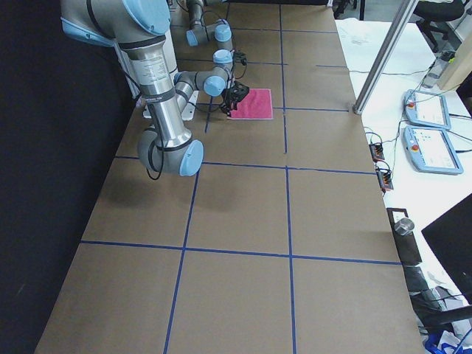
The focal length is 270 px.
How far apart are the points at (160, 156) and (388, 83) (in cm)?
162.1
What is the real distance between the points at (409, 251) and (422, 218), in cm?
24.1
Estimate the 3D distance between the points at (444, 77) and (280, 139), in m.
1.196
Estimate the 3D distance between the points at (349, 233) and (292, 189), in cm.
28.4
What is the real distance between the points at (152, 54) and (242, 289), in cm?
78.0
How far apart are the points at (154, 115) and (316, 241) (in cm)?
73.9
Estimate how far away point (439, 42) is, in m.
3.430
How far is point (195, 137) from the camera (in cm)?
134.6
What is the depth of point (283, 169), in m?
1.239
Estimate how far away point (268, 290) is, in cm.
93.9
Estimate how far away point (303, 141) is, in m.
1.334
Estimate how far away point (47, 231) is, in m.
0.986
